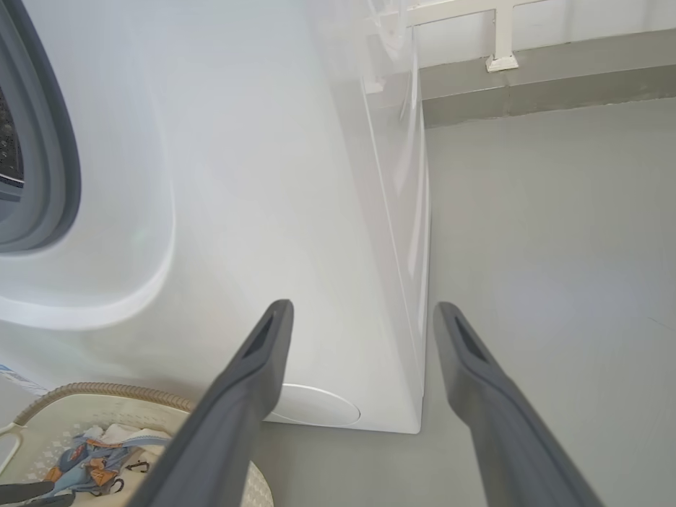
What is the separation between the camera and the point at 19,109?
17.0 centimetres

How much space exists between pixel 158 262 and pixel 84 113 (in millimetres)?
91

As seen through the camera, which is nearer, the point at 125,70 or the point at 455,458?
the point at 125,70

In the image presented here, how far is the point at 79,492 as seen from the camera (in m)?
0.331

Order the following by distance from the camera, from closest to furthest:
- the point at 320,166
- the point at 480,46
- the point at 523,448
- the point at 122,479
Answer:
1. the point at 523,448
2. the point at 320,166
3. the point at 122,479
4. the point at 480,46

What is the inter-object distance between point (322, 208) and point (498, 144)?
64.5 centimetres

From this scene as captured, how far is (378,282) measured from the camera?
186mm

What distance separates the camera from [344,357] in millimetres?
249

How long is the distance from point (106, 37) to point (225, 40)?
63 mm

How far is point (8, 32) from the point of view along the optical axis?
14.6 centimetres

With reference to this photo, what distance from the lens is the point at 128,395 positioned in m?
0.345

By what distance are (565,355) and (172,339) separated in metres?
0.387

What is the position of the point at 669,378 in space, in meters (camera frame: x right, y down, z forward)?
(0.324, 0.122, 0.318)

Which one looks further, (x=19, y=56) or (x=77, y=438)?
(x=77, y=438)

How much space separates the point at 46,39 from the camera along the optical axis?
0.481 ft

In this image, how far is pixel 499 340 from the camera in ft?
1.315

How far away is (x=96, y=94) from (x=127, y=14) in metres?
0.060

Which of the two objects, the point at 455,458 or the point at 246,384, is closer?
the point at 246,384

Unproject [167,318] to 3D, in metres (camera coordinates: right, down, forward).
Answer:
(-0.121, 0.046, 0.254)

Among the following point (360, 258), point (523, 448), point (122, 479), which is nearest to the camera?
point (523, 448)

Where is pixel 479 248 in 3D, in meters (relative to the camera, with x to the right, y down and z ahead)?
(0.212, -0.008, 0.512)

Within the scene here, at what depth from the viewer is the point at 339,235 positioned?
0.545 feet

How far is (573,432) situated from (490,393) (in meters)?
0.336
